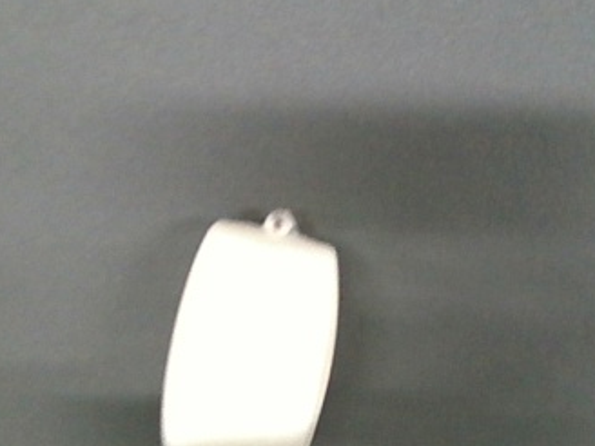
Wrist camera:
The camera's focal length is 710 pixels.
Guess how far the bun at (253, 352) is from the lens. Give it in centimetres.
15.4 centimetres
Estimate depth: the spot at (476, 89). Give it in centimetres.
16.4 centimetres
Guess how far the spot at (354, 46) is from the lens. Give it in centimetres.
16.2 centimetres
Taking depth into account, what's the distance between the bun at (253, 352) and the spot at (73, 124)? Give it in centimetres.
7.0 centimetres
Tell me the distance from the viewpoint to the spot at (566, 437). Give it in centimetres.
19.5 centimetres
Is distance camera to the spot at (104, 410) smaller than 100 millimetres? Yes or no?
No
